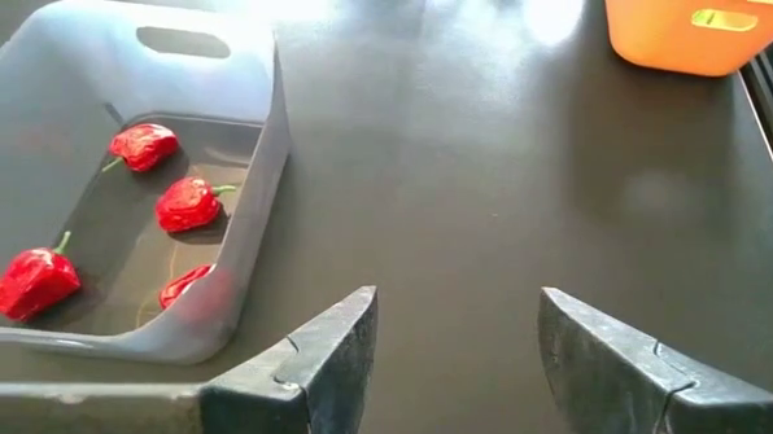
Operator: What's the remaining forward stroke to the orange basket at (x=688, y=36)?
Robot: 27.7 cm
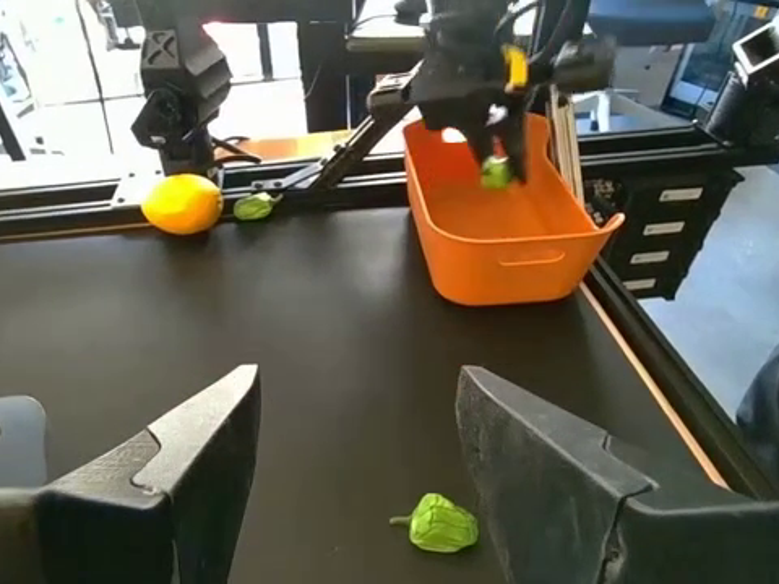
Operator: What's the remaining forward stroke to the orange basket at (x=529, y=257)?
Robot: 27.3 cm
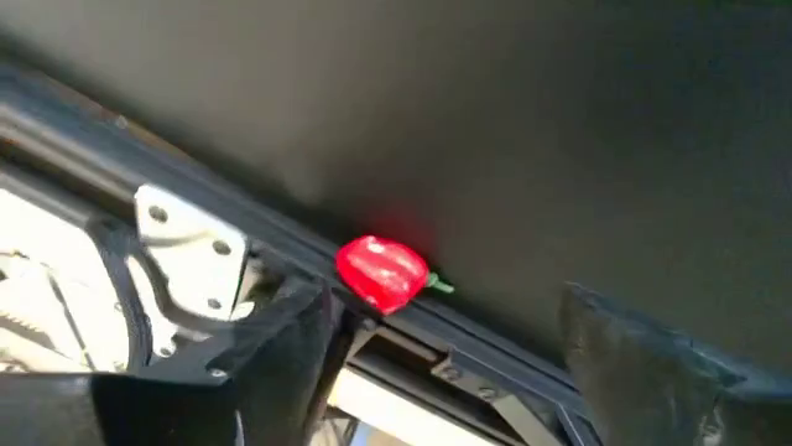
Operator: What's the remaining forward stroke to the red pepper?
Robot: 6.6 cm
